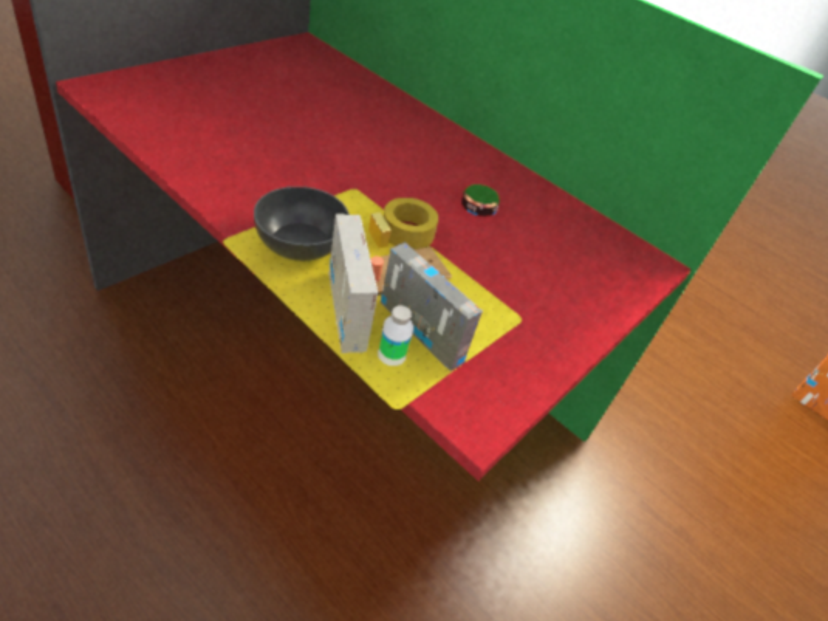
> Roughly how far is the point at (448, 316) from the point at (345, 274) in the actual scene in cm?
About 17.7cm.
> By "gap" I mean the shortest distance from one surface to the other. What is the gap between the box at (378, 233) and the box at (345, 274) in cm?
About 9.8cm.
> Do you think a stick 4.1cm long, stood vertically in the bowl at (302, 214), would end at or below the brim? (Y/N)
Y.
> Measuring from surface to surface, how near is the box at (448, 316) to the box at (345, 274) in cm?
About 4.2cm.
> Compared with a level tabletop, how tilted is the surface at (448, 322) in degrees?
About 90 deg.
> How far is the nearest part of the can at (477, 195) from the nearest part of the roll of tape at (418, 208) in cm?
About 11.2cm.
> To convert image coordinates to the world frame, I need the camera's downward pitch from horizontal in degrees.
About 45 deg.
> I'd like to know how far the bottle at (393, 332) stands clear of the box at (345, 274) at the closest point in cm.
About 2.0cm.
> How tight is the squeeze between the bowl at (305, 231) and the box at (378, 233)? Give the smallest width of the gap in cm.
About 6.0cm.
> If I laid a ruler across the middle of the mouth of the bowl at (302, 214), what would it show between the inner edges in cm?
About 17.1cm.
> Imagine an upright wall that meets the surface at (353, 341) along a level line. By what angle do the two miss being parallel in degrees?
About 0 deg.
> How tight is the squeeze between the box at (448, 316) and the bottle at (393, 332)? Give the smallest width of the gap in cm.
About 3.6cm.
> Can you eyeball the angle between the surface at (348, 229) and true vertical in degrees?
About 89 deg.
